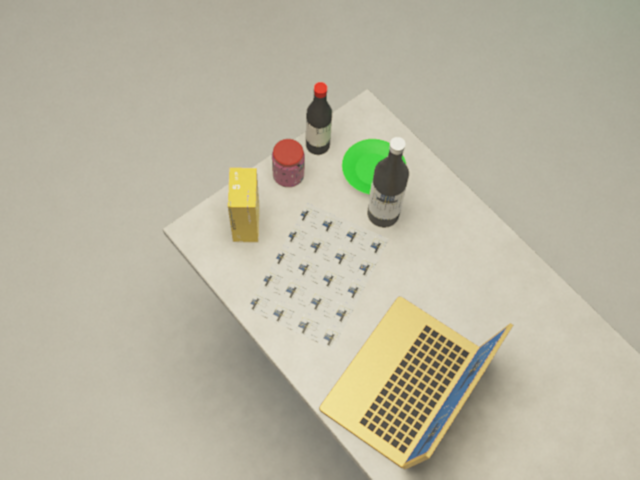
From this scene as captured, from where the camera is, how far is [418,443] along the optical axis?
1687 mm

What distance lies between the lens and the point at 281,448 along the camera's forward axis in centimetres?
242.7

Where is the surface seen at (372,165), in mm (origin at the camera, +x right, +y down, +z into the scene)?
(125, -178, 2006)

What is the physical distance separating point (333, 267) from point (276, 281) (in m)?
0.13

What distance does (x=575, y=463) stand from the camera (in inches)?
67.56

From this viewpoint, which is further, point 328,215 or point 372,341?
point 328,215

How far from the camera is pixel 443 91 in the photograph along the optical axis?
2.99 meters

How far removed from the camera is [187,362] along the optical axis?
2.53 meters

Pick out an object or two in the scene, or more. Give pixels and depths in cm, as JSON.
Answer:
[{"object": "jar", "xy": [288, 163], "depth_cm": 188.3}, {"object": "bottle", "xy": [388, 186], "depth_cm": 176.9}]

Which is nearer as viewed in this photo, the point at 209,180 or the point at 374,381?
the point at 374,381

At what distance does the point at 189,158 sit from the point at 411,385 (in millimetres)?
1378

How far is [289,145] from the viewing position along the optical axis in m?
1.90

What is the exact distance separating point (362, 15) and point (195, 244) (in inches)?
61.17

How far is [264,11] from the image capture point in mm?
3127

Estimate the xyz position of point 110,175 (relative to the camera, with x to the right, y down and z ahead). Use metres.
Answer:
(-0.699, -0.215, 2.803)

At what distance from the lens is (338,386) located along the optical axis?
175.9cm

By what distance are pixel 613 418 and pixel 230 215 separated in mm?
911
